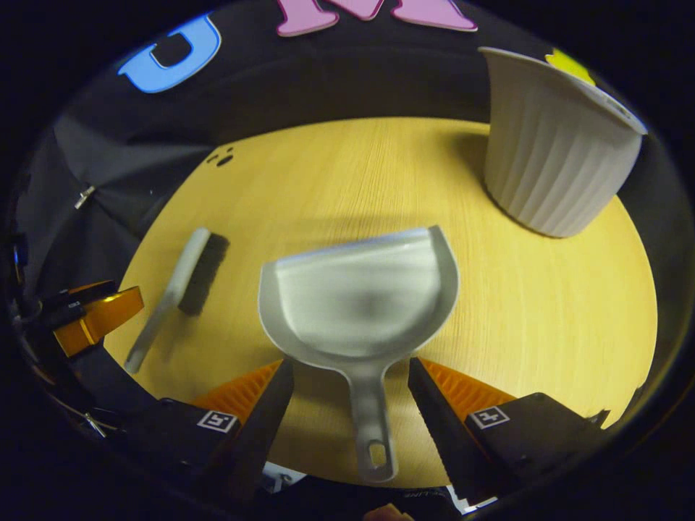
what depth is the dustpan near (357, 300) at
Answer: Somewhere near 20.1 cm.
what depth is pixel (326, 418) at
Answer: Somewhere near 15.3 cm.
what depth is pixel (182, 316) at
Answer: Somewhere near 23.8 cm.
what depth is pixel (502, 258) at
Answer: Somewhere near 18.7 cm.
